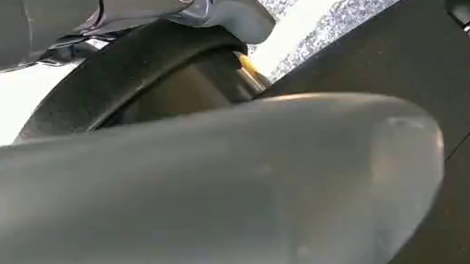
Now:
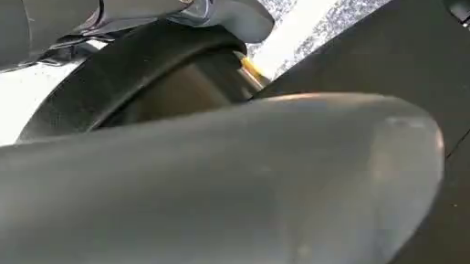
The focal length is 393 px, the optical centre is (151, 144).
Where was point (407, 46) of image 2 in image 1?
[408, 50]
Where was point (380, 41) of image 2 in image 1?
[381, 45]
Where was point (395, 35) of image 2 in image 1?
[397, 39]
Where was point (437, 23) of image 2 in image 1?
[440, 28]
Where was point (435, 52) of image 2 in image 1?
[436, 57]
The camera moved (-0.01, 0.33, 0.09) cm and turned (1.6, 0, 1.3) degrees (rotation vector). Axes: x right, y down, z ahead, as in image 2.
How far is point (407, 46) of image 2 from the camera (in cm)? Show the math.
Same point in image 1: (408, 50)
Lens distortion: small
Corrected for the turn = (408, 50) rotated by (-1.6, 0, -1.3) degrees = (404, 56)
Parallax in y = 56 - 46 = 10 px
Pixels from centre = 56 - 144 = -88 px
Depth = (focal length × move down - pixels from centre × move ahead) / parallax = (393 × 0.33 - (-88) × 0.09) / 10 = (129.69 - (-7.92)) / 10 = 137.61 / 10 = 13.8 cm
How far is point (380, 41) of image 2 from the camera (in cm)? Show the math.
Same point in image 1: (381, 45)
Lens distortion: small
Corrected for the turn = (381, 45) rotated by (-1.6, 0, -1.3) degrees = (377, 51)
Parallax in y = 51 - 41 = 10 px
Pixels from centre = 51 - 144 = -93 px
Depth = (focal length × move down - pixels from centre × move ahead) / parallax = (393 × 0.33 - (-93) × 0.09) / 10 = (129.69 - (-8.37)) / 10 = 138.06 / 10 = 13.8 cm
